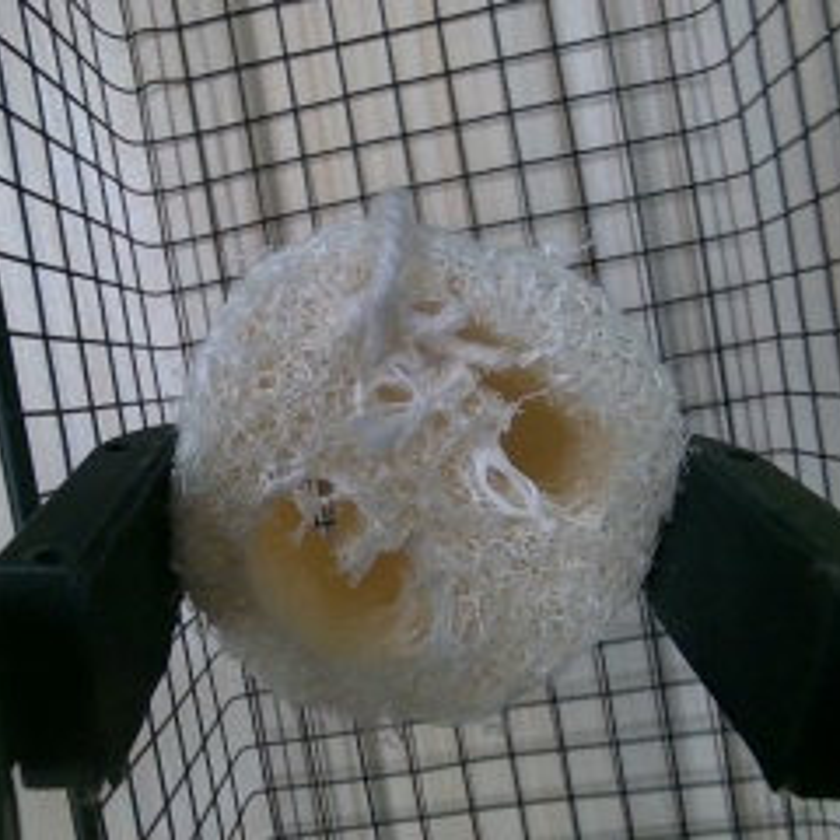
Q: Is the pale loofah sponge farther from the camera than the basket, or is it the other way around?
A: basket
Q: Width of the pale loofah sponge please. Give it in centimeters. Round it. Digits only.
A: 5
